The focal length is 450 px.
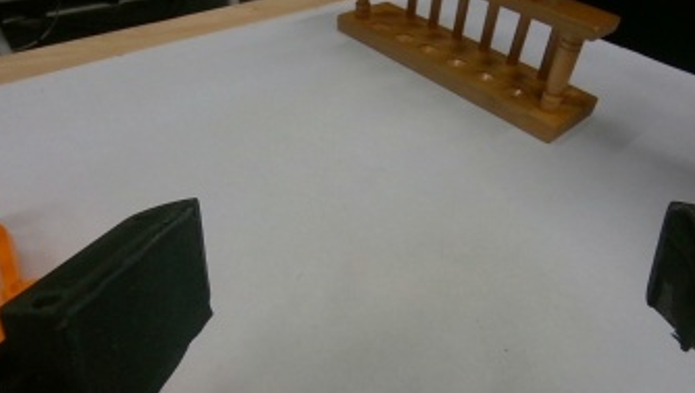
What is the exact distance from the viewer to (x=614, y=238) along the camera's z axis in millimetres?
251

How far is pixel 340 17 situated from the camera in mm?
437

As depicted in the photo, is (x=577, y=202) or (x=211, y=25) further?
(x=211, y=25)

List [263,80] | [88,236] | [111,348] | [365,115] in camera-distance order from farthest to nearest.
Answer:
[263,80] > [365,115] > [88,236] > [111,348]

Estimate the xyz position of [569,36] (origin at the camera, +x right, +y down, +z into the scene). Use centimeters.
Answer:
(14.4, -10.4, 28.1)

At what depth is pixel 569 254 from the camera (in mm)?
241

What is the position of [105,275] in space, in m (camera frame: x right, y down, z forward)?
(-0.033, 0.011, 0.065)

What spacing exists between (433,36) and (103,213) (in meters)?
0.304

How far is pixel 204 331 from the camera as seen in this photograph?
0.674 ft

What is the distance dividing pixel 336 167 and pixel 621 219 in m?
0.180

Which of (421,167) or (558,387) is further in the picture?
(421,167)

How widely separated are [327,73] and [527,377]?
281 millimetres

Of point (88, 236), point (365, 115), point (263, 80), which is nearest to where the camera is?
point (88, 236)

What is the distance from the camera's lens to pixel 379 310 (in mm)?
214

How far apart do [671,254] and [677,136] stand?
1.081ft

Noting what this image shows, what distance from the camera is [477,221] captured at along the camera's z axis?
259mm

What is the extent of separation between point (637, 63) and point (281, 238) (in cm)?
39.7

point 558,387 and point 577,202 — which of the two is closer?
point 558,387

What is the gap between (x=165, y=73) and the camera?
1.223 ft

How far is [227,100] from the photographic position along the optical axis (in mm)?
347

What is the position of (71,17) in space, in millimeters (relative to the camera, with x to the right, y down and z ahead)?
(-1081, -706, 1861)

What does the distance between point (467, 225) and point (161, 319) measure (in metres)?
0.206

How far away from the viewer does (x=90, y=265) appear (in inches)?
2.64
